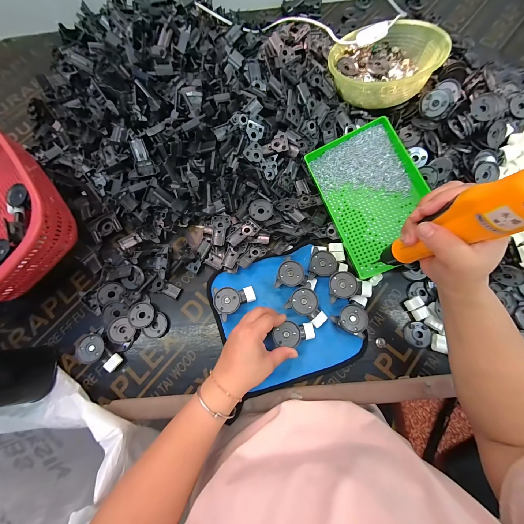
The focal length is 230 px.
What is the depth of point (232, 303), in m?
0.363
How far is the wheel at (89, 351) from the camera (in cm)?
36.3
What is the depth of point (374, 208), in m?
0.380
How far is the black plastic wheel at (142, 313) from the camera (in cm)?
38.8
